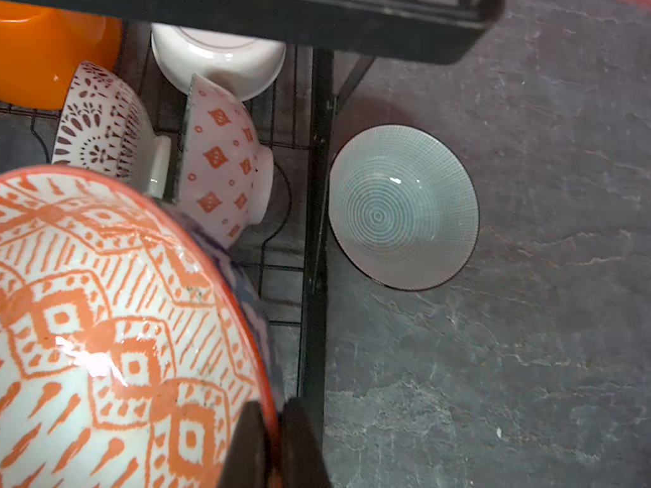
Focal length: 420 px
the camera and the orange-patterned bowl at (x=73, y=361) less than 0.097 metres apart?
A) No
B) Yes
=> A)
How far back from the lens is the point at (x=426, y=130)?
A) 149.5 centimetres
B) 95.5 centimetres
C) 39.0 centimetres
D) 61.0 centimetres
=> C)
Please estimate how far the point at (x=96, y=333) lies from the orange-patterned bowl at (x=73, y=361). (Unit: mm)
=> 12 millimetres
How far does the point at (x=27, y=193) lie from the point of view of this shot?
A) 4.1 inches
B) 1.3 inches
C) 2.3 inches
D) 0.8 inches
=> A)
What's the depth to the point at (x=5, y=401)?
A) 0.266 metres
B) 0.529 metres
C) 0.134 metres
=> C)
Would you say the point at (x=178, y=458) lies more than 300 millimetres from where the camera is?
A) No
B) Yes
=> A)
